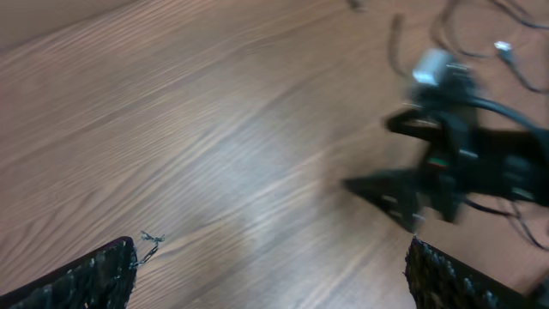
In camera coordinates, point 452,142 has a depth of 9.0 in.
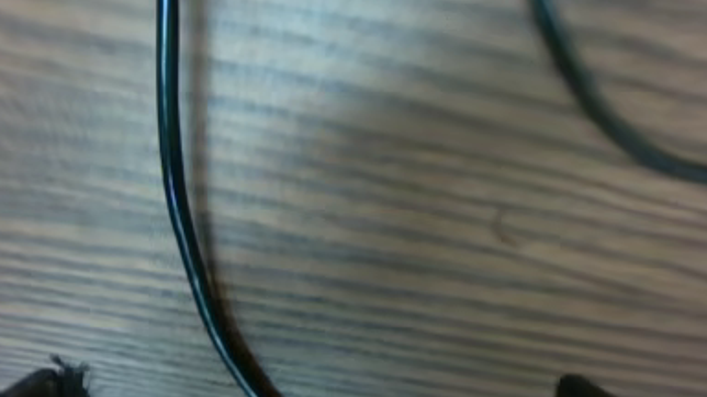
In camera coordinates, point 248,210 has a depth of 6.1 in.
